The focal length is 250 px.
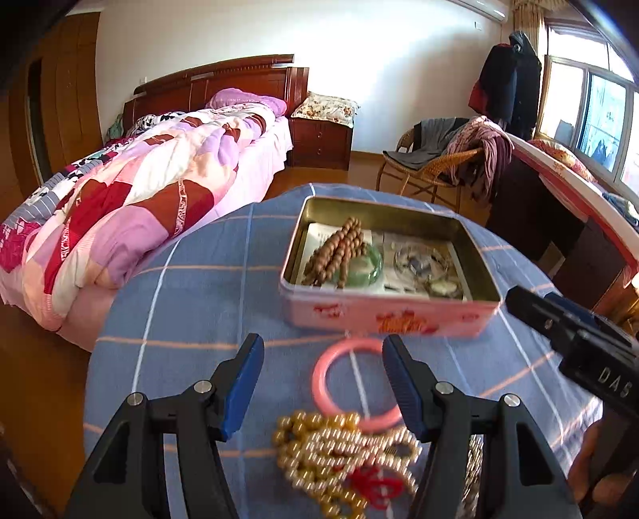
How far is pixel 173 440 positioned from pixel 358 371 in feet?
0.495

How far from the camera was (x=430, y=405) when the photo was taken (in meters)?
0.066

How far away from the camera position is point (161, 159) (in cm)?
60.1

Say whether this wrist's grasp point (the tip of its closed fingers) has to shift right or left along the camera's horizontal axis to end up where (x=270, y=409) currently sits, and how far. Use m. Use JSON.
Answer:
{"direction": "left", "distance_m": 0.036}

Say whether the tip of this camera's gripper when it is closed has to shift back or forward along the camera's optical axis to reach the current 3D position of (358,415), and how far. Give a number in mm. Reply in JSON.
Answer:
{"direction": "forward", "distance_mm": 22}

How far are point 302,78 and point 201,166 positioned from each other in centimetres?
166.8

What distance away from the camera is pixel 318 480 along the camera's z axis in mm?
101

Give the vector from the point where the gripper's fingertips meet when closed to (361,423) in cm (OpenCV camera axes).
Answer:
(2.7, 6.7, 1.4)

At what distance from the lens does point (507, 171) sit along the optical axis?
3.713 feet

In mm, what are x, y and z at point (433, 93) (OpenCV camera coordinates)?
(1075, -1767, 1718)

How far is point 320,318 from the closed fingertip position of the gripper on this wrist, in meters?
0.065

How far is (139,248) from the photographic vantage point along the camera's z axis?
0.390 m

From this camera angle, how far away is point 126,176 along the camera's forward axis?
0.535 m

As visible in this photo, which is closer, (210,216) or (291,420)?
(291,420)

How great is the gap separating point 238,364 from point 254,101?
6.400 feet

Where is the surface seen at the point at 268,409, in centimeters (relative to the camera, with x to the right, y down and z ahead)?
(-3.8, 9.5, 15.3)

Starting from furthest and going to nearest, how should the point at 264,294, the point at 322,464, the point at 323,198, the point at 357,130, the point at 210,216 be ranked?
the point at 357,130
the point at 210,216
the point at 323,198
the point at 264,294
the point at 322,464

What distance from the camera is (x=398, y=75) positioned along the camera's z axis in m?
1.638

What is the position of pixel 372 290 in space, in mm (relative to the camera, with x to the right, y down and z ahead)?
(48, 15, 236)

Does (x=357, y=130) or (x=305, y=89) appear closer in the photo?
(x=305, y=89)

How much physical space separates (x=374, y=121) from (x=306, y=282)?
2376 mm

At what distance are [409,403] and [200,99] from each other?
254.4 centimetres

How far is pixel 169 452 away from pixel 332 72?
2.507 meters

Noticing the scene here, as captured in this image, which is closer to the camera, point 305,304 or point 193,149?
point 305,304

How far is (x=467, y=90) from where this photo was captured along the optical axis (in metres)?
1.618

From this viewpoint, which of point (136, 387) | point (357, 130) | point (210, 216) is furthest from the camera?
point (357, 130)

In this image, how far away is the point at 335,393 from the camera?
0.541 feet
